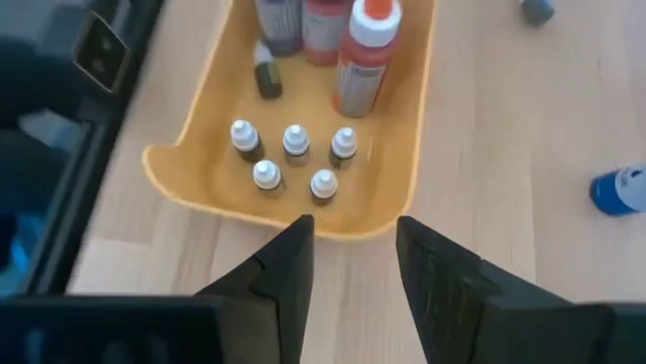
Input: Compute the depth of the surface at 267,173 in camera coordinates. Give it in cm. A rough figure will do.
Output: 20 cm
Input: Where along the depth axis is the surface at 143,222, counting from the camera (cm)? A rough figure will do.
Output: 23 cm
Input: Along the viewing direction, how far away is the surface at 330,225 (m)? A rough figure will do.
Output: 0.23 m
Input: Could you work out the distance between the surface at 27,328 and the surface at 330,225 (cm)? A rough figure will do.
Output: 20 cm
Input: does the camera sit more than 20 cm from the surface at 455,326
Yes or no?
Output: no
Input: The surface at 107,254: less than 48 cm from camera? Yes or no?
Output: yes
